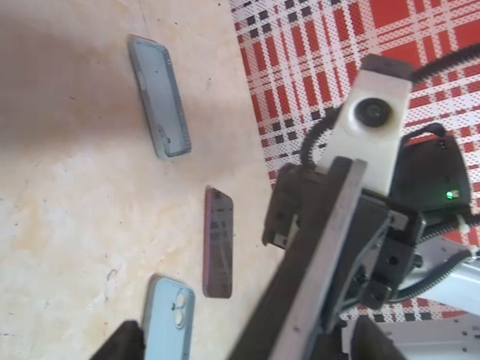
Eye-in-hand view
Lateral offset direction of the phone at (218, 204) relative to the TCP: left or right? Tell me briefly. The phone at (218, 204) lies to the gripper's left.
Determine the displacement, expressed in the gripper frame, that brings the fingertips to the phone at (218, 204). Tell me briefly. You'd move 3.8 cm left, 21.2 cm down and 36.4 cm forward.
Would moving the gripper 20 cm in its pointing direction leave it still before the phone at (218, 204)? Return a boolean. True
